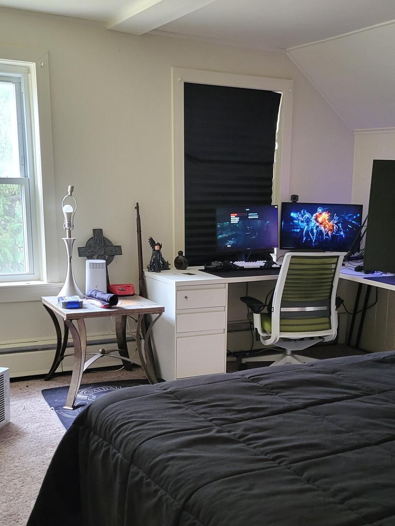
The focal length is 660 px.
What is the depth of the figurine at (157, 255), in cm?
523.6
